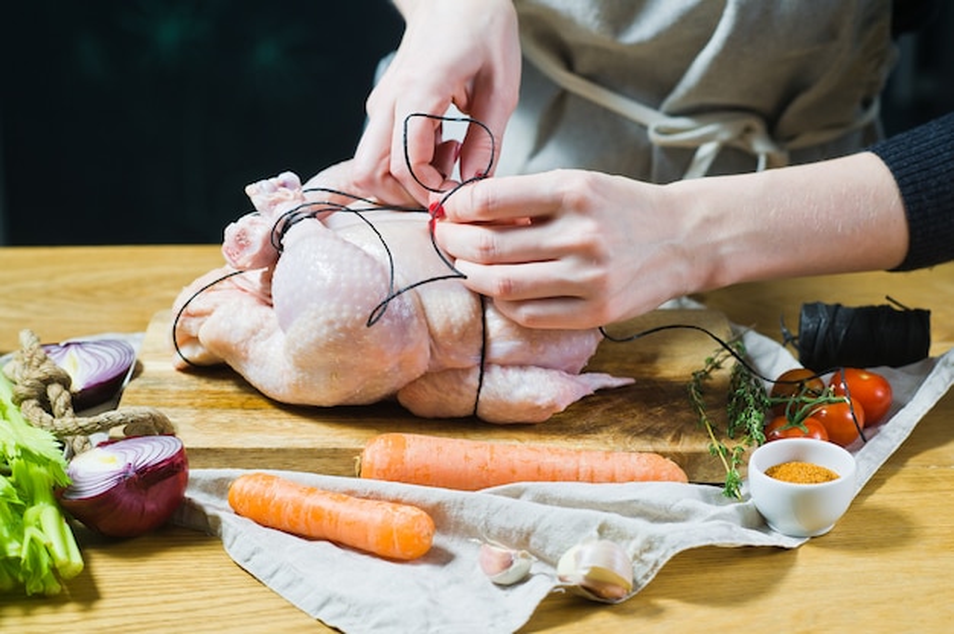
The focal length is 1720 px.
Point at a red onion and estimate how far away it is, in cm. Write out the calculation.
Position in the image: (127, 485)
Opposite edges: (63, 506), (188, 464)
Span in the image = sqrt((188 - 63)**2 + (506 - 464)**2) = 132 px
Physical span ~ 7.1 cm
Depth = focal length * physical span / span in the image = 1720 * 7.1 / 132 = 92.5 cm
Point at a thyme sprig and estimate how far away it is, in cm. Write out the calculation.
Position in the image: (736, 412)
Opposite edges: (727, 343), (738, 499)
Span in the image = sqrt((738 - 727)**2 + (499 - 343)**2) = 156 px
Physical span ~ 9.5 cm
Depth = focal length * physical span / span in the image = 1720 * 9.5 / 156 = 104.7 cm
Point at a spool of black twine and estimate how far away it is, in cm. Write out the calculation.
Position in the image: (861, 336)
Opposite edges: (797, 339), (930, 334)
Span in the image = sqrt((930 - 797)**2 + (339 - 334)**2) = 133 px
Physical span ~ 8.7 cm
Depth = focal length * physical span / span in the image = 1720 * 8.7 / 133 = 112.5 cm
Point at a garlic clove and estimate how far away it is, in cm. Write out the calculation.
Position in the image: (598, 570)
Opposite edges: (560, 560), (631, 579)
Span in the image = sqrt((631 - 560)**2 + (579 - 560)**2) = 73 px
Physical span ~ 3.8 cm
Depth = focal length * physical span / span in the image = 1720 * 3.8 / 73 = 89.5 cm
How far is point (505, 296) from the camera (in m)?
1.02
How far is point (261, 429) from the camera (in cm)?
103.1
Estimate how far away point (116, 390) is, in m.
1.09
